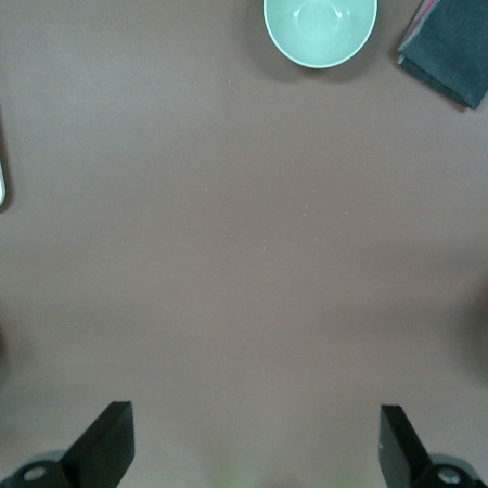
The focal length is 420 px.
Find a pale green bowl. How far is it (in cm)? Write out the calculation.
Position in the image: (320, 33)
Opposite edges: (269, 34), (370, 34)
Apparent size = 370 - 269 = 101 px
Physical size ~ 11.0 cm
Depth = focal length * physical size / apparent size = 420 * 11.0 / 101 = 45.7 cm
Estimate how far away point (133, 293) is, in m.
0.582
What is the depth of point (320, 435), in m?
0.637
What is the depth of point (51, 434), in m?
0.644
